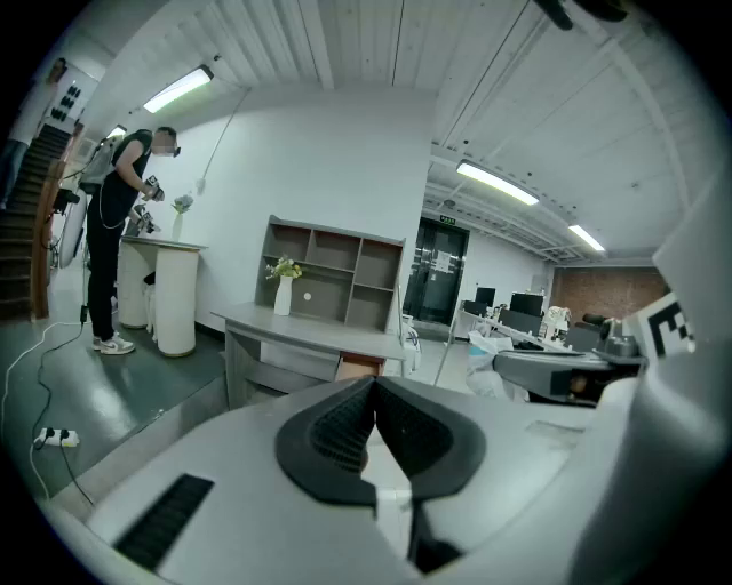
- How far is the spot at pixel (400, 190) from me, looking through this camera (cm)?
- 110.3 centimetres
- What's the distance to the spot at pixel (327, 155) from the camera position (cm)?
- 107.9 centimetres
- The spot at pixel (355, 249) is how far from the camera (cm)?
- 112.5 centimetres
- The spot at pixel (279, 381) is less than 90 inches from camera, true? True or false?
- true
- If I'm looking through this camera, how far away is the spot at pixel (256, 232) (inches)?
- 44.2 inches
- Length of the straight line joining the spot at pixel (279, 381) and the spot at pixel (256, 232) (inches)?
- 42.0 inches
